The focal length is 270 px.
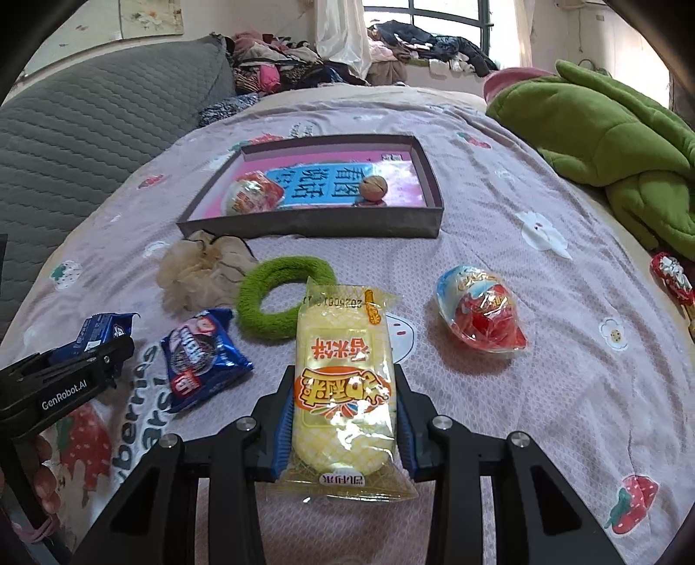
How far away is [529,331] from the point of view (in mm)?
167

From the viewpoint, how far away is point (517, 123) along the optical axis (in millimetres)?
460

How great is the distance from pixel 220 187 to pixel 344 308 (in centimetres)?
34.6

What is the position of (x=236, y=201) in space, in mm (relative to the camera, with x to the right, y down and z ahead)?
(-117, -110, 255)

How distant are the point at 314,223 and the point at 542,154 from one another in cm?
54.9

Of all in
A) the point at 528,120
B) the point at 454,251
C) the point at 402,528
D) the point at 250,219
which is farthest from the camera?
the point at 528,120

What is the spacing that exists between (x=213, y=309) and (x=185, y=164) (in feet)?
1.66

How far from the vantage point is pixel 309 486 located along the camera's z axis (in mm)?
79

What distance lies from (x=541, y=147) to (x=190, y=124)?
4.341 ft

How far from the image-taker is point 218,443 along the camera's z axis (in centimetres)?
6.4

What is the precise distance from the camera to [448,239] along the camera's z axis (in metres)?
0.24

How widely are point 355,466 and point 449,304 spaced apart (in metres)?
0.11

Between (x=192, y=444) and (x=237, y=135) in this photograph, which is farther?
(x=237, y=135)

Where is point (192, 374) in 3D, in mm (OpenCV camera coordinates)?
(-97, 44, 145)

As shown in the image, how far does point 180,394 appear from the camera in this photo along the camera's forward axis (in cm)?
14.0

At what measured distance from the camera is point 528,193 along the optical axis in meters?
0.30

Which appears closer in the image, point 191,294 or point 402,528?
point 402,528

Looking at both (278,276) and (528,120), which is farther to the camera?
(528,120)

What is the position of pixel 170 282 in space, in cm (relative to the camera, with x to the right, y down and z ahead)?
(-14.4, -1.8, 18.7)

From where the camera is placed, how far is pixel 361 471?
3.00 inches

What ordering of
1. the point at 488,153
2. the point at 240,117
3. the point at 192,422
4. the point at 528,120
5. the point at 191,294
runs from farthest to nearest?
the point at 240,117 → the point at 528,120 → the point at 488,153 → the point at 191,294 → the point at 192,422

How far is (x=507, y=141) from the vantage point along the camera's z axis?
1.325 feet

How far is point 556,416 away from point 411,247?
0.619 feet
